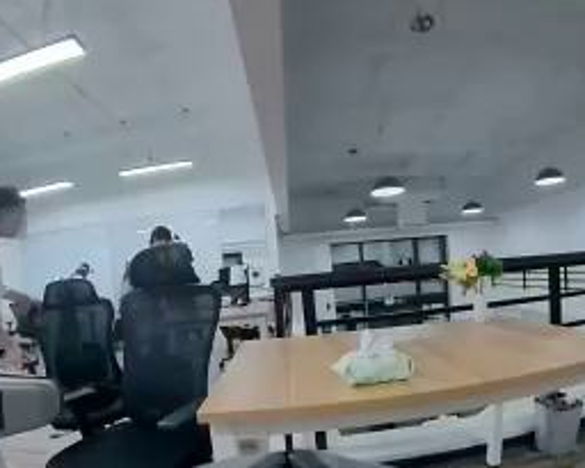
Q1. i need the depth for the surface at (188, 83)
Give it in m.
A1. 4.39

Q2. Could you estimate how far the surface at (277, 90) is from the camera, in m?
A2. 2.16

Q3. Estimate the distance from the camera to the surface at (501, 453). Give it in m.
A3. 1.41

